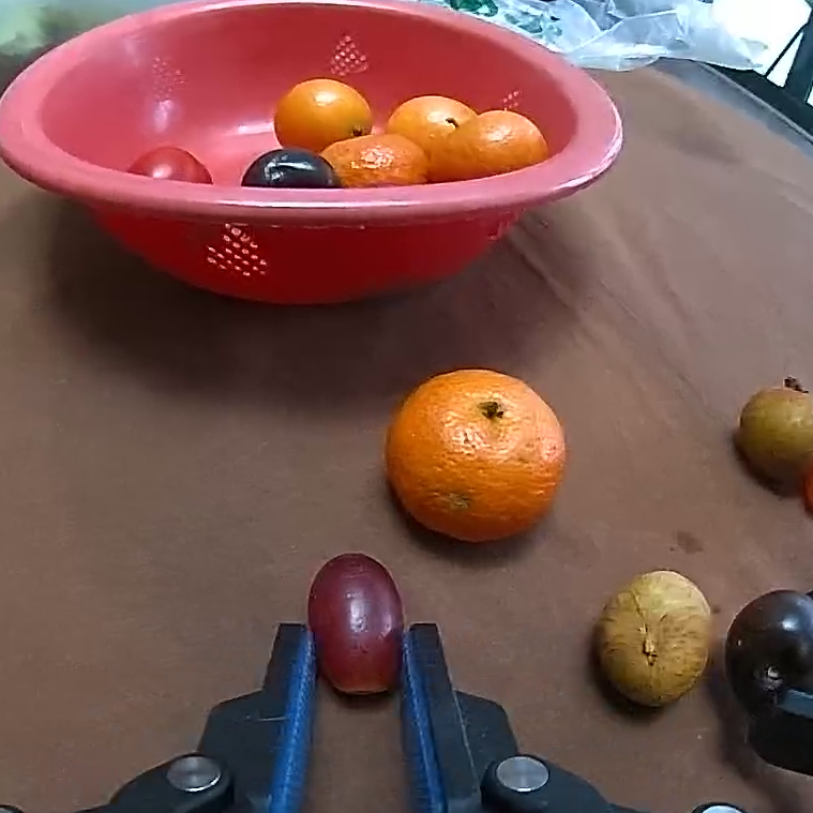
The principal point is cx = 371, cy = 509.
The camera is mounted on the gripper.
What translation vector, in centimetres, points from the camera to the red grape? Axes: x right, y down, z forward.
(0.0, 2.6, 12.1)
